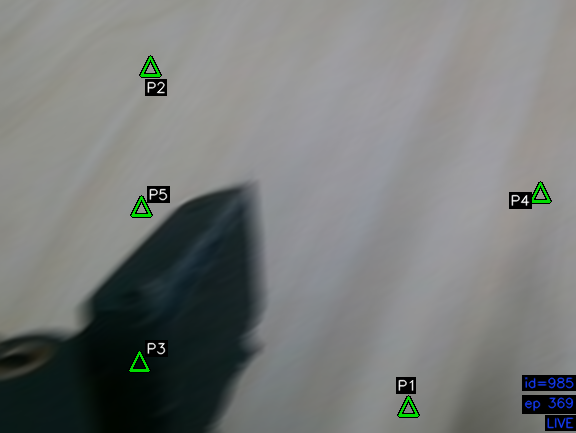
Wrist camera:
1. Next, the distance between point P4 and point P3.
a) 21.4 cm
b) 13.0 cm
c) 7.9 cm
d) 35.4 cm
b)
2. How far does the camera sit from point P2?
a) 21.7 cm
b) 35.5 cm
a)
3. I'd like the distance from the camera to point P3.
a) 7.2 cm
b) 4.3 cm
a)
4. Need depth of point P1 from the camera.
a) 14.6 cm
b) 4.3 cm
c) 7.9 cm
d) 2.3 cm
a)
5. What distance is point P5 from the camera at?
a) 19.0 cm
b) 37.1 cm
a)
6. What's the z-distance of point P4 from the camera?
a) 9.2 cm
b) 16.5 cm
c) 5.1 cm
b)
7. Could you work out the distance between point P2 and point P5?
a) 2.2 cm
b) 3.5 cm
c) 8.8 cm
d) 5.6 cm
d)
